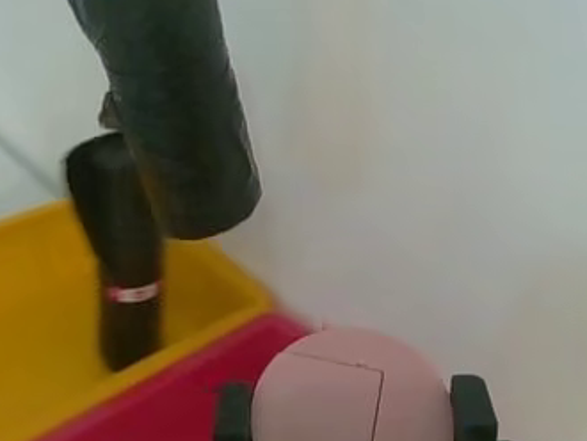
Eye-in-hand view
What's the distance to point (281, 290) from the camera position, in cm? about 45.4 centimetres
Guess how far point (338, 246) is from the lens. Measure in cm. about 40.6 centimetres
Now determine: point (192, 265) or point (538, 390), which is farther from the camera? point (192, 265)
Give the depth of point (18, 335) relative to the camera. Measure in cm. about 48.2 centimetres
What depth would a depth sensor at the camera report for point (326, 335), in cm? about 17.8 centimetres
What depth does the camera see point (458, 57) at, in cm? about 31.3 centimetres
